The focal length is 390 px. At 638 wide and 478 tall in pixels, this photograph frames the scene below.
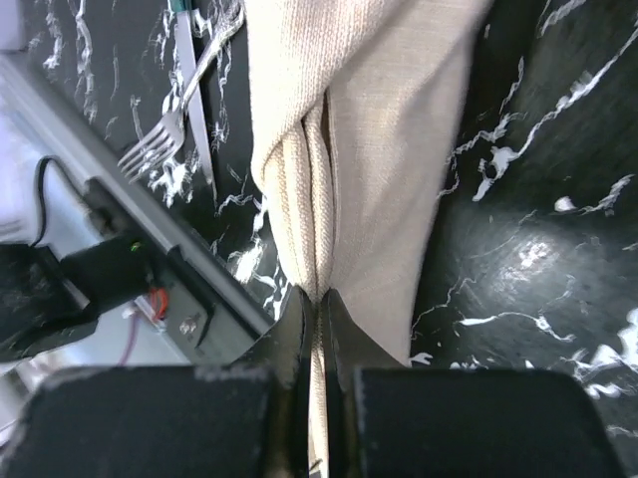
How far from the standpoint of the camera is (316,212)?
123 millimetres

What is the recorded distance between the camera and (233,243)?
30.2 centimetres

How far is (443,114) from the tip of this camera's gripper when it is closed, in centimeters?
9.0

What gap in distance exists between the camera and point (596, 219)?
0.153 meters

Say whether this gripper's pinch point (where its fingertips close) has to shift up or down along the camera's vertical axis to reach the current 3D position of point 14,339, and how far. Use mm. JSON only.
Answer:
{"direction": "down", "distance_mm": 49}

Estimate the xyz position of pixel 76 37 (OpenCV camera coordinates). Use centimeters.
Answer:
(-21.4, -17.9, 33.4)

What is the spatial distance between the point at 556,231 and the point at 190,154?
246 millimetres

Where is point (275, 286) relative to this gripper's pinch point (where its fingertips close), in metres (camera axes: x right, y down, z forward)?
(-0.033, 0.013, 0.140)

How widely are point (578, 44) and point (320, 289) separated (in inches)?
4.97

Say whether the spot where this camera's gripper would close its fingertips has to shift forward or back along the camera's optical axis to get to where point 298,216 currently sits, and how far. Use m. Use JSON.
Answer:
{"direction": "back", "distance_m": 0.028}

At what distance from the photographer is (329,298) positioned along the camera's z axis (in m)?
0.124

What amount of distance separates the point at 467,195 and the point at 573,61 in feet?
0.212

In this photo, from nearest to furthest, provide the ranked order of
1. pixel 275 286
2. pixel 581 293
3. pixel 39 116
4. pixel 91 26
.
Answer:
pixel 581 293, pixel 275 286, pixel 91 26, pixel 39 116

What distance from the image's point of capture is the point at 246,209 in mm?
279

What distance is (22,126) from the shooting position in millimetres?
476

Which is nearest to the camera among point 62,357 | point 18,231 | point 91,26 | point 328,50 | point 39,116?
point 328,50

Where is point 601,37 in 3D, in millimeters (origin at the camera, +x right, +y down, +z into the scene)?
(96, -71, 133)

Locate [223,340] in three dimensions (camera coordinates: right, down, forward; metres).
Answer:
(-0.092, 0.090, 0.360)

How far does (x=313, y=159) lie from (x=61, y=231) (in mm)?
526

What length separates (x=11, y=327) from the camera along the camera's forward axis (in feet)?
0.899

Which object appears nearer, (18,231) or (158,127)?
(158,127)

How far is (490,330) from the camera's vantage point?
197 millimetres

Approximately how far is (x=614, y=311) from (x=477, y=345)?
6.5 cm

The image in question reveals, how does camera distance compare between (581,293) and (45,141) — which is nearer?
(581,293)

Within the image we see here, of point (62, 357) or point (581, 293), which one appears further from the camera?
point (62, 357)

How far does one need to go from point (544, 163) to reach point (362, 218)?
79 millimetres

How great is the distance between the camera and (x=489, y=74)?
157 mm
